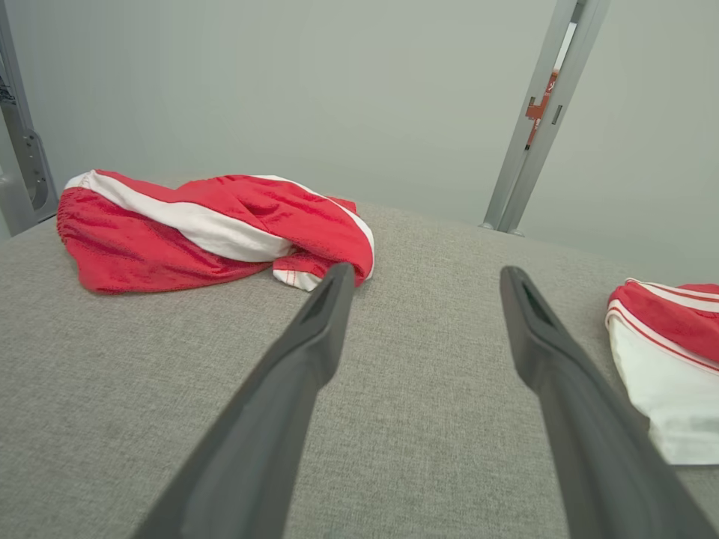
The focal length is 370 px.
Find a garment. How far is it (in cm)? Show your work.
Pixel: (156, 238)
Edges: (58, 231), (371, 231)
Size in pixels = 371 - 58 = 313 px
Actual size ≈ 22.6 cm
Distance from the camera = focal length · actual size / size in pixels = 370 · 22.6 / 313 = 26.7 cm
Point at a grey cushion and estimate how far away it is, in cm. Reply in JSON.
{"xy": [86, 380], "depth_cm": 19.1}
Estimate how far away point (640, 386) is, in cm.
24.2
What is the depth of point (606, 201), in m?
0.74
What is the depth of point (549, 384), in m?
0.07
